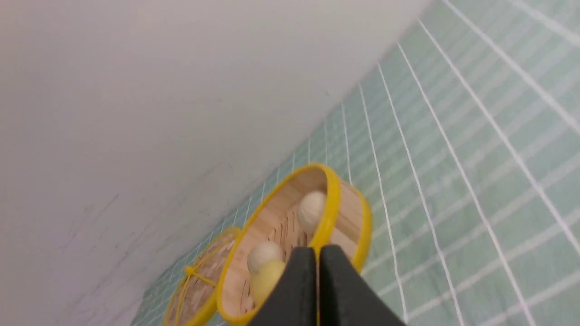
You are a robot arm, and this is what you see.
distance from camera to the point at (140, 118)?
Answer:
34.0 inches
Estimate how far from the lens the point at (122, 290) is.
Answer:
46.1 inches
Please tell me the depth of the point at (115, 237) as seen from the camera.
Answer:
41.9 inches
